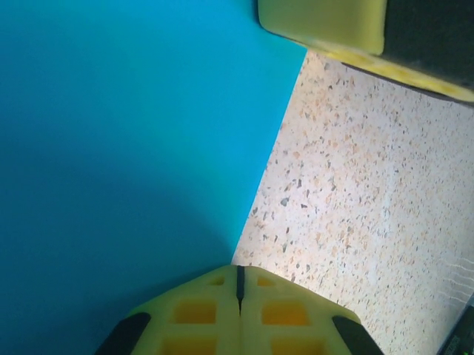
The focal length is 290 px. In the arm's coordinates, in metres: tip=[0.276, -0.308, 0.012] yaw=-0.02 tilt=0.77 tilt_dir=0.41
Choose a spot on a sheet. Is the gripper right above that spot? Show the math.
Sheet: pixel (110, 148)
Spot straight below the gripper: (232, 277)
Gap right in the picture ≈ -0.036 m
Gap up in the picture ≈ 0.045 m
Picture right, in the arm's axes = (cos(yaw), sin(yaw)) = (cos(-0.02), sin(-0.02)) = (1.000, -0.020)
Picture up, in the arm's axes = (-sin(yaw), cos(yaw)) = (0.020, 1.000)
Move = gap right × picture right + gap up × picture up = -0.036 × (1.000, -0.020) + 0.045 × (0.020, 1.000) = (-0.035, 0.046) m
Target = tip + move = (0.276, -0.308) + (-0.035, 0.046) = (0.241, -0.262) m
Distance to move = √((-0.035)² + 0.046²) = 0.058 m
Lined up (within 0.02 m)? 0.058 ≥ 0.02, so no
